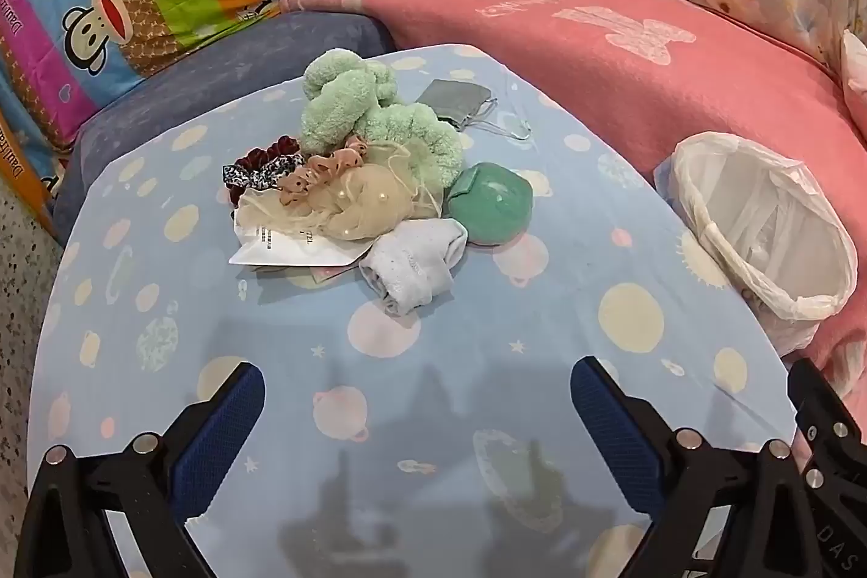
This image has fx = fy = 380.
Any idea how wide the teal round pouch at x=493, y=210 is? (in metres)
about 0.065 metres
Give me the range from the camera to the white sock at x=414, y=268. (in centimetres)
about 22.8 centimetres
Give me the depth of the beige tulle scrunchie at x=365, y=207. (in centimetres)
about 23.2 centimetres
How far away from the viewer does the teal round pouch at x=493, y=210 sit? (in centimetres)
about 26.2 centimetres
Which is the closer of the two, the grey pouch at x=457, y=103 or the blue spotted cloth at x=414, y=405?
the blue spotted cloth
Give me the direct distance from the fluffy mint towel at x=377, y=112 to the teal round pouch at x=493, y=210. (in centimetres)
about 11.3 centimetres
